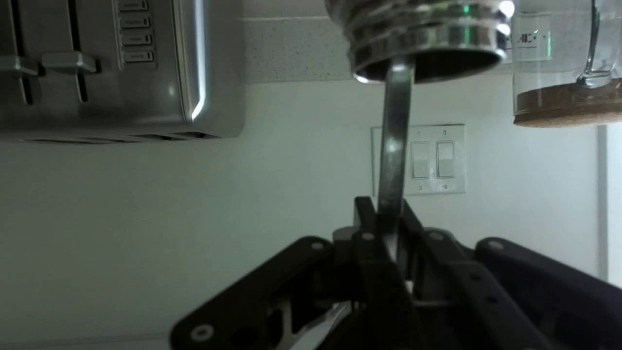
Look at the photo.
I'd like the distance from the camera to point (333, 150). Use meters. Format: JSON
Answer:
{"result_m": 0.617}
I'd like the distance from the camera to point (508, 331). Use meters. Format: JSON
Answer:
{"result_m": 0.074}
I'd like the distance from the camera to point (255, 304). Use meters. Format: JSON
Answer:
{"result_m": 0.092}
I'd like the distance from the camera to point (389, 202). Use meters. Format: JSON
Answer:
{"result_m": 0.141}
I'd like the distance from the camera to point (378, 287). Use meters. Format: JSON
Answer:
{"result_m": 0.092}
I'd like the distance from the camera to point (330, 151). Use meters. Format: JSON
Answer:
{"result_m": 0.617}
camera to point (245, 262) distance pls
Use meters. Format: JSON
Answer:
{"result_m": 0.618}
